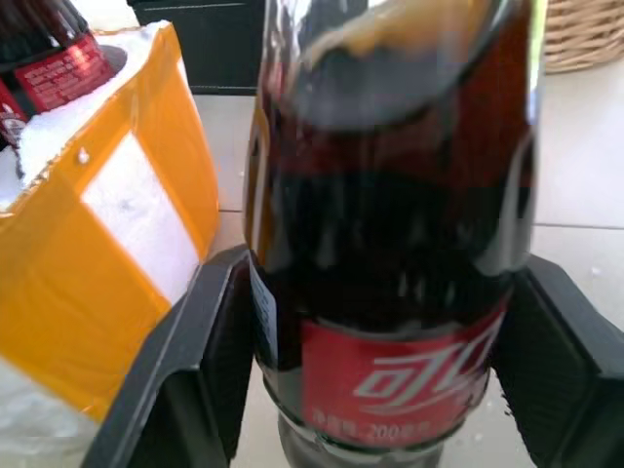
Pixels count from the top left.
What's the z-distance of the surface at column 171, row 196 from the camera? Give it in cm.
17 cm
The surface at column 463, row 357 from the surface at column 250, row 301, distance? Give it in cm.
4 cm
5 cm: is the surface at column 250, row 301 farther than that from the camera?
Yes
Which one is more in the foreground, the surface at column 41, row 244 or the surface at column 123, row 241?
The surface at column 41, row 244
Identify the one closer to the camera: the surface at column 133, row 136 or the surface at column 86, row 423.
The surface at column 86, row 423
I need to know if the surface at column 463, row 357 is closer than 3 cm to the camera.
No
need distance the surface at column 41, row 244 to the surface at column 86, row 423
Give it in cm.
6 cm
